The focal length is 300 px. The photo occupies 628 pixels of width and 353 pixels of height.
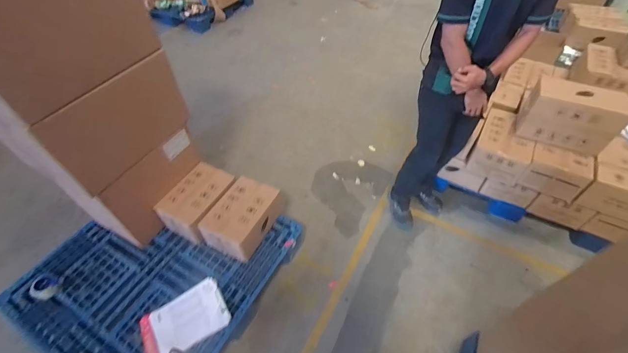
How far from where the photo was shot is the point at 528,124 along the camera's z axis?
4.894ft

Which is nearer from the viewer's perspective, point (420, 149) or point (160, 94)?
point (160, 94)

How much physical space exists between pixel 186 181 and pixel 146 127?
1.144 feet

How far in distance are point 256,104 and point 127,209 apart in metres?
1.197

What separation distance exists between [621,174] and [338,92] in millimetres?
1859

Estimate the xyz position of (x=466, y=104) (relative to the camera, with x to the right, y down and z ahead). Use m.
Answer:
(0.661, -0.312, 1.319)

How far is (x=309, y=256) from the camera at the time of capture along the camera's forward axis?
1628 millimetres

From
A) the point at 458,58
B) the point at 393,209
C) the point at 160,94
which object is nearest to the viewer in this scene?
the point at 458,58

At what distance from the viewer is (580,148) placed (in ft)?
4.640

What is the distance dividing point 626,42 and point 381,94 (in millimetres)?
1432

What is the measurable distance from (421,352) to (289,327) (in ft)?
1.960

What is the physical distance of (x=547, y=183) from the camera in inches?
58.17

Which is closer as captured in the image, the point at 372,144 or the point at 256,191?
the point at 256,191

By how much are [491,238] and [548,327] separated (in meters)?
1.112

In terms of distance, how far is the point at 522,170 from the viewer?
1484 mm

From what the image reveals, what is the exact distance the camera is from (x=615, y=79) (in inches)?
61.16

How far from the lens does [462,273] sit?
5.192 feet

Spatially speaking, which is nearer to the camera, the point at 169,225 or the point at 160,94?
the point at 160,94

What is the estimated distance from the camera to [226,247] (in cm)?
146.0

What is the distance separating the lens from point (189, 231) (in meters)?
1.484

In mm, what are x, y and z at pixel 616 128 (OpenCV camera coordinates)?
(1289, -204, 1298)

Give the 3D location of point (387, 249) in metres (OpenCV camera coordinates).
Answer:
(0.396, 0.392, 1.641)

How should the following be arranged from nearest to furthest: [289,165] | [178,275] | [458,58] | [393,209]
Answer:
[458,58]
[178,275]
[393,209]
[289,165]
